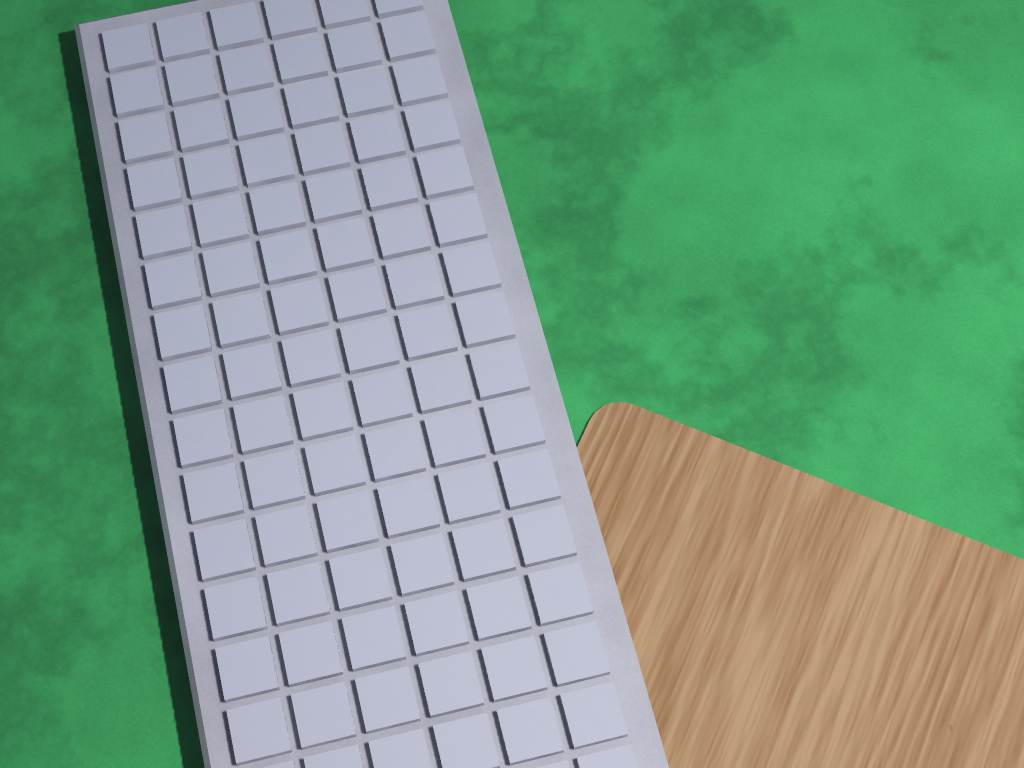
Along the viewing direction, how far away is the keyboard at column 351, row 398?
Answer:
approximately 55.4cm
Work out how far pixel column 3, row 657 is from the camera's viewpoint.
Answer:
approximately 53.5cm
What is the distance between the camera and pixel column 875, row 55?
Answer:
approximately 62.9cm
